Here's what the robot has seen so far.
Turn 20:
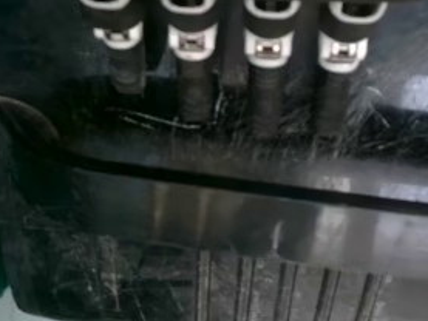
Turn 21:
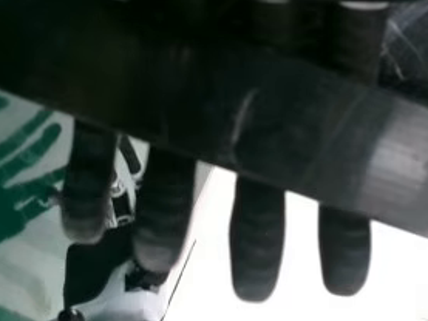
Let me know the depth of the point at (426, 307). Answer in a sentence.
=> The distance between the camera and the point at (426, 307) comes out to 0.901 m.
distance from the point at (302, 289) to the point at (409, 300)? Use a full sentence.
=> The segment joining the point at (302, 289) and the point at (409, 300) has a length of 0.171 m.
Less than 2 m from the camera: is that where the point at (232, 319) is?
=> yes
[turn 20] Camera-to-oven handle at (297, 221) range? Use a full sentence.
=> The image puts the oven handle at (297, 221) at a depth of 0.186 m.
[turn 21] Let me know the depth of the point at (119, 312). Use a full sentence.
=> The range from the camera to the point at (119, 312) is 0.365 m.
